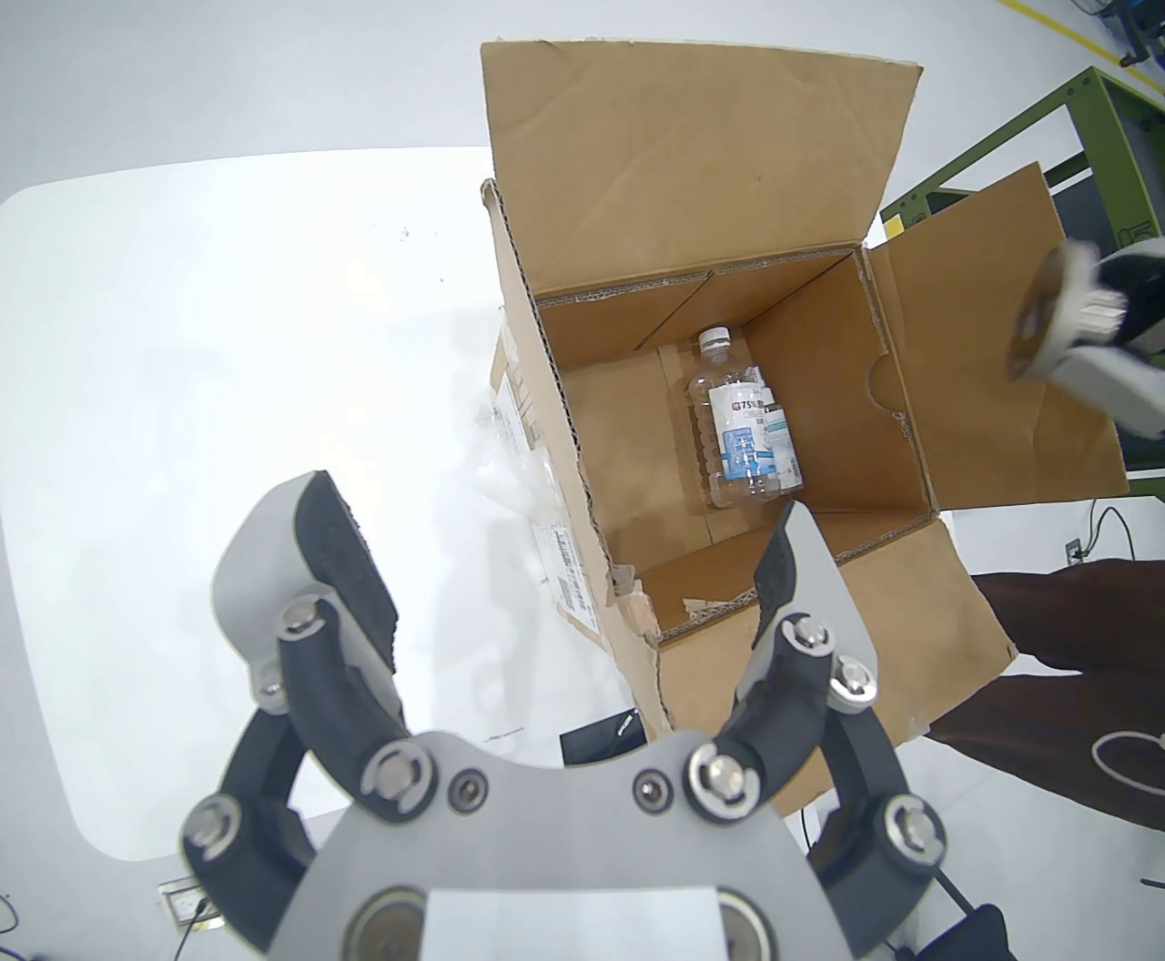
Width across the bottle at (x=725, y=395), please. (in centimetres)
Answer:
6.3 centimetres.
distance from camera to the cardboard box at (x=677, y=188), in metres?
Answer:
0.259 metres.
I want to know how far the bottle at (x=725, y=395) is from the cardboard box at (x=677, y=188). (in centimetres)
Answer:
20.5 centimetres.
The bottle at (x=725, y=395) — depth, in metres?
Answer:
0.420 metres.
